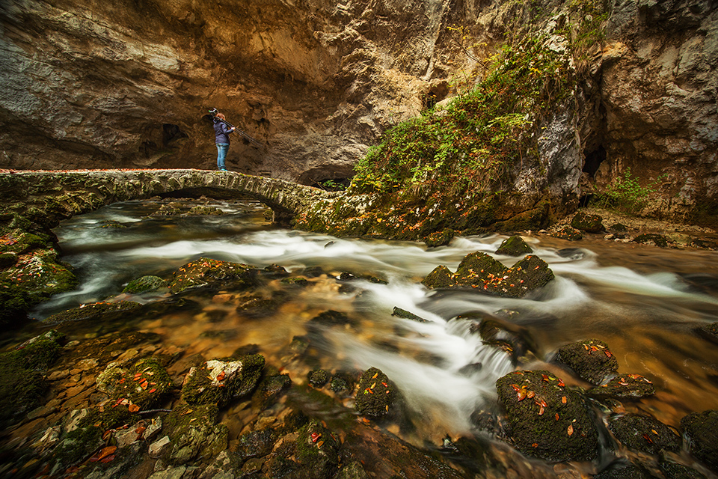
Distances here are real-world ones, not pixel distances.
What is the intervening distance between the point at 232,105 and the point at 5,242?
9.69m

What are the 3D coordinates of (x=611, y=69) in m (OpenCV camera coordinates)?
(6.78, -4.55, 6.90)

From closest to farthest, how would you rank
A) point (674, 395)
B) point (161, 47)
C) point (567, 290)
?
point (674, 395) < point (567, 290) < point (161, 47)

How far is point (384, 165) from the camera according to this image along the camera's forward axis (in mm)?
7117

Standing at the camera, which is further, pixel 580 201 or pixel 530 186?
pixel 580 201

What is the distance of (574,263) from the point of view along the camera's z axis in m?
4.86

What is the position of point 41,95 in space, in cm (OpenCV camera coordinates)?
(-1119, -507, 905)

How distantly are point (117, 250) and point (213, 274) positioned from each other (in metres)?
3.70

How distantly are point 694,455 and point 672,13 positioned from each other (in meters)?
9.41

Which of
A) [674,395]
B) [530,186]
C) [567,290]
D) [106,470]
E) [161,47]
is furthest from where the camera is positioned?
[161,47]

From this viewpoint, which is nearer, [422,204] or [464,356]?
[464,356]

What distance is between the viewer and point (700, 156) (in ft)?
20.9

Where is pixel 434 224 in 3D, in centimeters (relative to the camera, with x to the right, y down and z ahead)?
(192, -39, 651)

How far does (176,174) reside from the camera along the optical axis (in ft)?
19.5

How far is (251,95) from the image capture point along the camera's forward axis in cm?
1117

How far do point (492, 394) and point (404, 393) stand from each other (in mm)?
707

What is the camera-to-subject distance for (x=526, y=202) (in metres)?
6.41

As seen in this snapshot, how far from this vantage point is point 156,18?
8938 mm

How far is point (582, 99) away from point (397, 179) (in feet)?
18.2

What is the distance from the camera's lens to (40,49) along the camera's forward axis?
849 centimetres

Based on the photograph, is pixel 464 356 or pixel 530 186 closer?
pixel 464 356

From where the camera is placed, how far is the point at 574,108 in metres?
6.56

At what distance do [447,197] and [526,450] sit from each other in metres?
5.53
